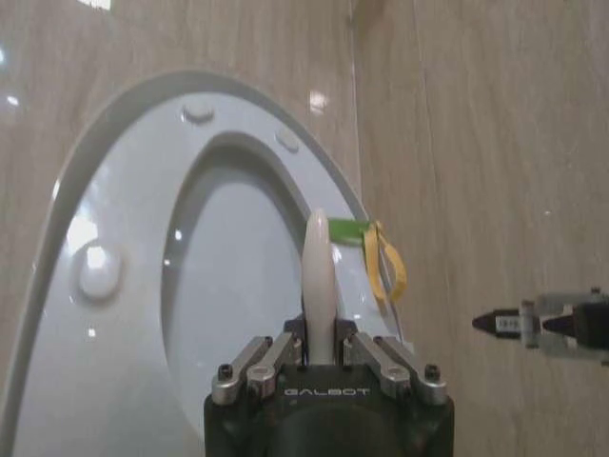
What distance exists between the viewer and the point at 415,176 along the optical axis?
31.88 inches

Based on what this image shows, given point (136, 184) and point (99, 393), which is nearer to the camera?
point (99, 393)

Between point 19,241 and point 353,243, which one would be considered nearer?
point 353,243

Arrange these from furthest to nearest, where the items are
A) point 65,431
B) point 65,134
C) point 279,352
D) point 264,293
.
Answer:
1. point 65,134
2. point 264,293
3. point 65,431
4. point 279,352

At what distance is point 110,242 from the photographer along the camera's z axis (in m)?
0.26

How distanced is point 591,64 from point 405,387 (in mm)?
646

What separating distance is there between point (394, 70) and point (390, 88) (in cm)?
3.7

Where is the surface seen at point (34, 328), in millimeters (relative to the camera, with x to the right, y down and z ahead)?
(-195, 52, 220)

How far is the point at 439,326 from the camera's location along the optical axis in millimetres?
677

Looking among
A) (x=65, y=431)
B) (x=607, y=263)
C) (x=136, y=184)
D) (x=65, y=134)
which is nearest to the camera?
(x=65, y=431)

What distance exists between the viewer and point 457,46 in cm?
72.5

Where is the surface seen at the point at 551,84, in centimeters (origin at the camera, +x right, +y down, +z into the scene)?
(45.0, -20.3, 55.7)

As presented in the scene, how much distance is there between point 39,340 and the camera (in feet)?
0.72

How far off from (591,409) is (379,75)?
30.56 inches

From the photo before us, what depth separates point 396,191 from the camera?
0.85m

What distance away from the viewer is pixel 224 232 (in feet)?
1.32

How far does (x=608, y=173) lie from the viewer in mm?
486

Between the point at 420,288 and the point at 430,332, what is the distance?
0.261 ft

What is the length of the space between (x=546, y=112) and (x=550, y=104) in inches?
0.47

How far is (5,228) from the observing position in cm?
48.7

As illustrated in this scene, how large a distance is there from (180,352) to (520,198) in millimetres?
628

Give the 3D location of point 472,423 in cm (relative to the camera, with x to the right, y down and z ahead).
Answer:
(34.8, 29.9, 63.6)

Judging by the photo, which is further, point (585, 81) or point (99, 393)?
point (585, 81)
